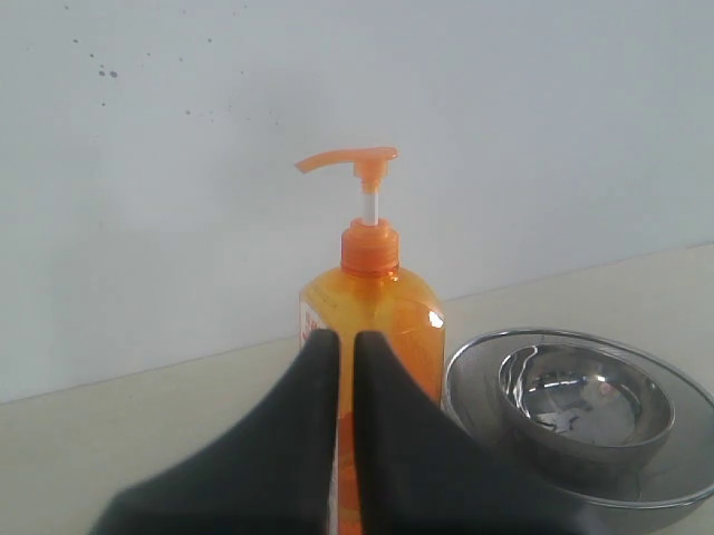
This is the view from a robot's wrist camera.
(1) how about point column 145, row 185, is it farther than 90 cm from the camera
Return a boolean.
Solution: False
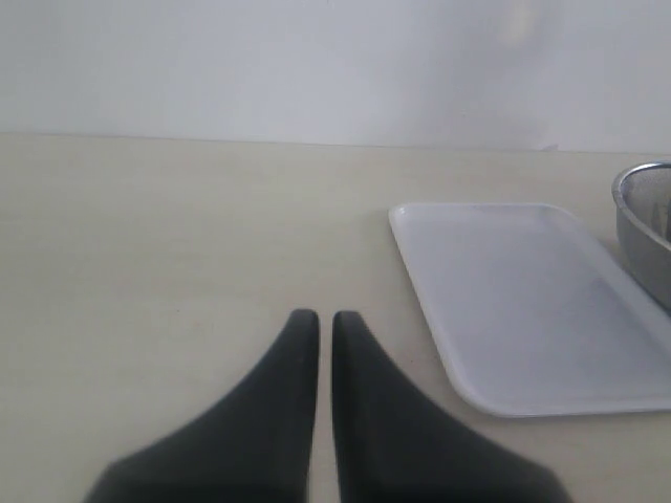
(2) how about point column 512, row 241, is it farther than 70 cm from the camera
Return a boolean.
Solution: False
